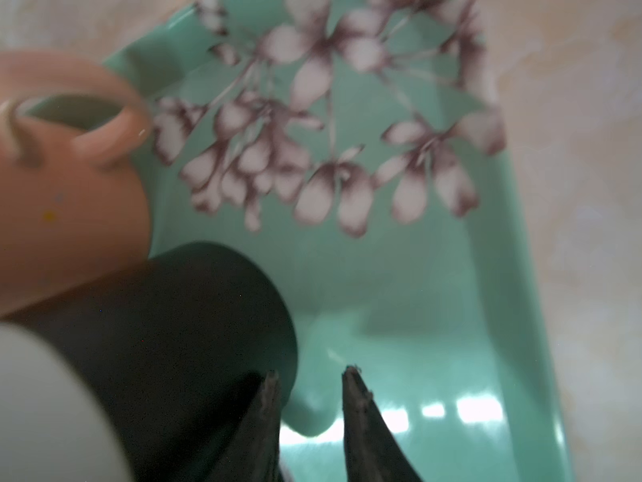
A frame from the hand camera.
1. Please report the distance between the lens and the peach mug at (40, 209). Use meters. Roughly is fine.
0.09 meters
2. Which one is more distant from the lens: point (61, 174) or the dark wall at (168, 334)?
point (61, 174)
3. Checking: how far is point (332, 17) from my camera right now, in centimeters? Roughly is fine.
10 centimeters
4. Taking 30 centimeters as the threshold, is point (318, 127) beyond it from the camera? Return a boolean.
false
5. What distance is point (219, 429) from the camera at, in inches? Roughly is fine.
3 inches
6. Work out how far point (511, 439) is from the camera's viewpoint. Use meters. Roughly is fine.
0.10 meters
